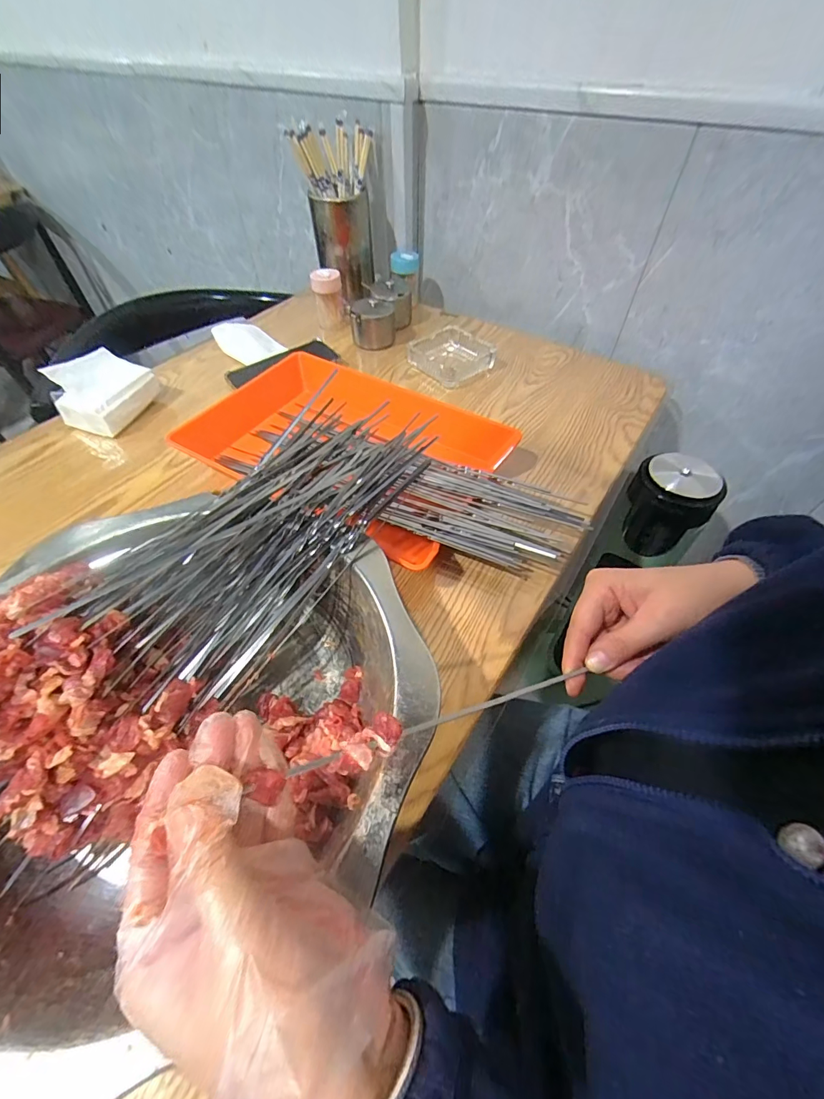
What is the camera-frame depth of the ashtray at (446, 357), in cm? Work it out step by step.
Edges: (407, 357), (495, 357)
True size across the view ≈ 14.0 cm
Size in the image = 495 - 407 = 88 px
Focal length ≈ 430 px
Depth = focal length · true size / size in the image = 430 · 14.0 / 88 = 68.4 cm
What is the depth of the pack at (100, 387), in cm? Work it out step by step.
Edges: (57, 412), (151, 369)
True size across the view ≈ 13.8 cm
Size in the image = √((151 - 57)² + (412 - 369)²) = 103 px
Depth = focal length · true size / size in the image = 430 · 13.8 / 103 = 57.6 cm
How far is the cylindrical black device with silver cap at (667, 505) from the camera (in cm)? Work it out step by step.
Edges: (663, 452), (663, 557)
True size across the view ≈ 16.4 cm
Size in the image = 557 - 452 = 105 px
Depth = focal length · true size / size in the image = 430 · 16.4 / 105 = 67.2 cm
